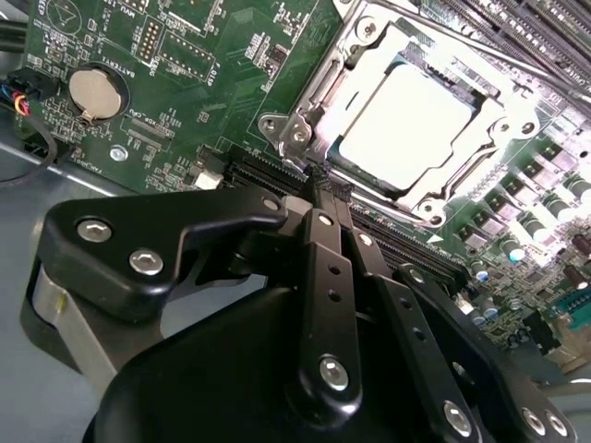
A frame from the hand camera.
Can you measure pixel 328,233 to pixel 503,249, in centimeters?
12.5 cm or so.
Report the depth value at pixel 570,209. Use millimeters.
167 mm from the camera.
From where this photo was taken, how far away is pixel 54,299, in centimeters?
7.2 cm from the camera.
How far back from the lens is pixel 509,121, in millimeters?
Depth: 145 mm.
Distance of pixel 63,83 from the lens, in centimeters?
It's about 14.7 cm away.
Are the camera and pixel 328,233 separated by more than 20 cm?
No.
